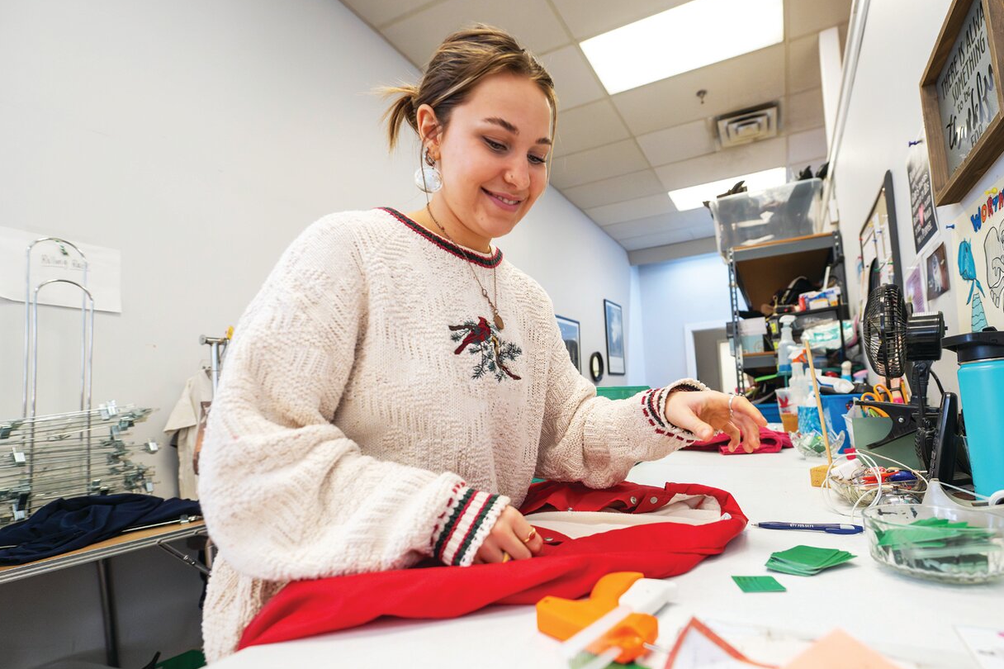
Camera distance of the plastic tag gun at (605, 622) in centimeters?
Answer:
~49.4 cm.
ok so point (671, 417) and the teal water bottle at (994, 405), which one is further away from the camera in this shot
Answer:
Point (671, 417).
Does point (434, 537) lie farther from the camera than point (357, 608)?
Answer:
Yes.
Give me the range from the camera to the glass bowl at (940, 541). Measure in centimeters.
Answer:
~63.3 cm.
What distance separates point (357, 608) from the teal water bottle at (994, 405) in centimeters?
Answer:
~74.6 cm.
